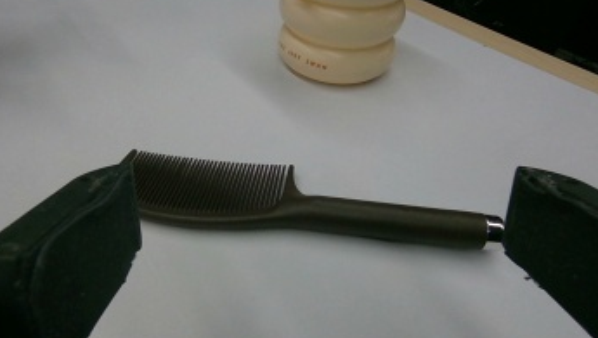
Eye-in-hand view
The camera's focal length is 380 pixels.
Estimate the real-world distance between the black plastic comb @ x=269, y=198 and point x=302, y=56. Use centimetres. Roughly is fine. 14 centimeters
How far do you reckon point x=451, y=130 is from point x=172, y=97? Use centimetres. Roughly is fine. 21 centimeters
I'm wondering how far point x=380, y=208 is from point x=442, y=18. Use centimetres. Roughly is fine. 39 centimeters
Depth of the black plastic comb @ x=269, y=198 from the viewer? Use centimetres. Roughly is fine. 21 centimeters
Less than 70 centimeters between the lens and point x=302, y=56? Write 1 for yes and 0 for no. 1
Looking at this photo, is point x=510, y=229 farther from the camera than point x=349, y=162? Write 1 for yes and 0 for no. 0
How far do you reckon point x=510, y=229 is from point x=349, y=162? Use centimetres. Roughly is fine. 16 centimeters
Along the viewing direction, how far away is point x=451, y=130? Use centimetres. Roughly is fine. 28 centimeters
